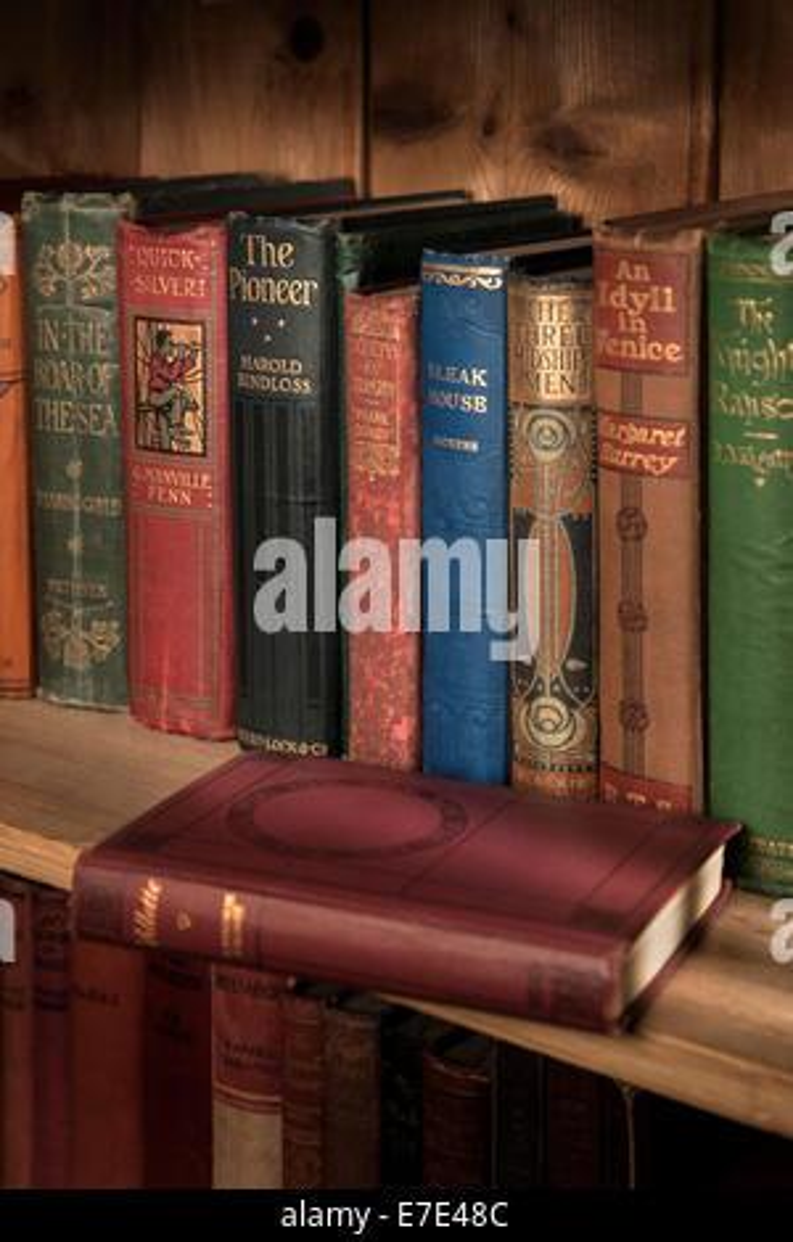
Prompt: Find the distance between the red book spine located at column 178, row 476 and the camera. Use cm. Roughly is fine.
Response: The red book spine located at column 178, row 476 has a depth from the camera of 101 centimetres.

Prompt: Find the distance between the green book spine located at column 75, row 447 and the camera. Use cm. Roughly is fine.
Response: The green book spine located at column 75, row 447 has a depth from the camera of 104 centimetres.

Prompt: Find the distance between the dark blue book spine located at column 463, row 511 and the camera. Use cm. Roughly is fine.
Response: The dark blue book spine located at column 463, row 511 has a depth from the camera of 94 centimetres.

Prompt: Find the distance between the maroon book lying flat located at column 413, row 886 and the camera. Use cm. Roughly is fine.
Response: The maroon book lying flat located at column 413, row 886 has a depth from the camera of 87 centimetres.

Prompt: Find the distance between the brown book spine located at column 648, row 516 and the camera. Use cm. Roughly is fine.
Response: The brown book spine located at column 648, row 516 has a depth from the camera of 90 centimetres.

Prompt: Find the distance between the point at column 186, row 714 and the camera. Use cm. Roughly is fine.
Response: The point at column 186, row 714 has a depth from the camera of 103 centimetres.

